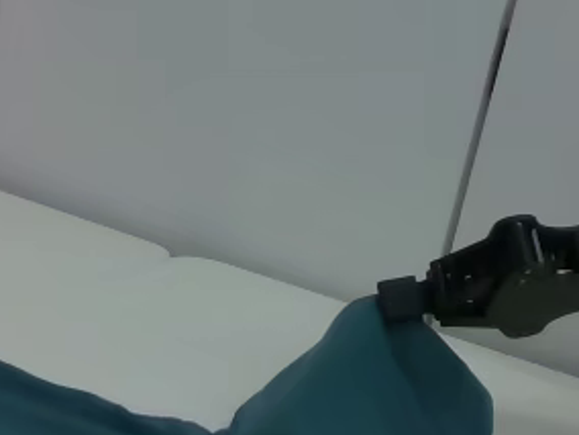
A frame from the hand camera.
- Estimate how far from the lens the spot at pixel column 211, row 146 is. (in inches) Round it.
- 36 inches.
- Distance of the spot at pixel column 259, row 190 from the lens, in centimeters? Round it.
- 91 centimeters.
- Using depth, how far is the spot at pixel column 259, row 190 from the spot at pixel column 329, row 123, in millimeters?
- 72 millimeters.
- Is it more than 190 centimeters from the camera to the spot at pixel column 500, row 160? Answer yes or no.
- No.
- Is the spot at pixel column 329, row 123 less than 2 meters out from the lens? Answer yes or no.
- Yes.
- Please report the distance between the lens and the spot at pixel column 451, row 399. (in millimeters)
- 579 millimeters.
